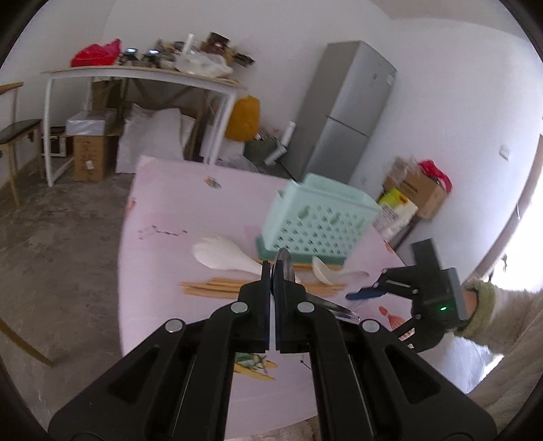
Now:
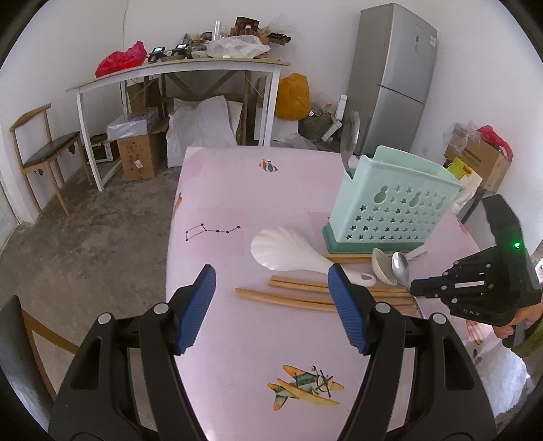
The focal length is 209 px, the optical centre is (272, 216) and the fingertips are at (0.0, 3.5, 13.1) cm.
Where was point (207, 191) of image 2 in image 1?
[159, 198]
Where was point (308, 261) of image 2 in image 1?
[242, 263]
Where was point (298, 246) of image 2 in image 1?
[233, 251]
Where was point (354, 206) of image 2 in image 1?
[281, 221]
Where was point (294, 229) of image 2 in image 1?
[230, 238]
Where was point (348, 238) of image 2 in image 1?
[276, 247]
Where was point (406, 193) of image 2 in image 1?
[327, 213]
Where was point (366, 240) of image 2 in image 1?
[292, 250]
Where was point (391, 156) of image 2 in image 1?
[318, 182]
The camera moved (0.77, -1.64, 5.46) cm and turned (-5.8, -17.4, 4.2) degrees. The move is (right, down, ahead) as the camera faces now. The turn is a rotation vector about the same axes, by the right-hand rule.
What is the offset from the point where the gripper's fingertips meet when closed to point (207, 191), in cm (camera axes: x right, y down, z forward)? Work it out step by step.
Same point in image 1: (159, 198)
Lens distortion: too large to triangulate
Depth by eye ≈ 35.5 cm
Right of the camera ≈ -11.5 cm
Down from the camera ≈ -4.3 cm
Offset = (right, down, depth) − fingertips = (-11.5, -4.3, 35.5) − (0.0, 3.5, 13.1) = (-11.5, -7.8, 22.4) cm
Would the fingertips close on that exact spot? no
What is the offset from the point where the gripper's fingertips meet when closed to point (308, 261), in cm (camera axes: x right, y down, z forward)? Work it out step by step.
Same point in image 1: (242, 263)
Lens distortion: small
With the camera's turn undone = (242, 263) rotated by (5.8, 17.4, -4.2) degrees = (309, 241)
Disparity in y = 241 − 261 = -20 px
Pixels from centre = 241 − 216 = 25 px
Depth = (focal length × move down − pixels from centre × move ahead) ÷ disparity = (209 × (-1.64) − 25 × 5.46) ÷ (-20) = (-342.76 − 136.5) ÷ (-20) = -479.26 ÷ (-20) = 24.0 cm
Right of the camera ≈ 4.2 cm
Down from the camera ≈ 5.4 cm
Offset = (right, down, depth) − fingertips = (4.2, 5.4, 24.0) − (0.0, 3.5, 13.1) = (4.2, 1.9, 10.9) cm
Would the fingertips close on that exact spot? no
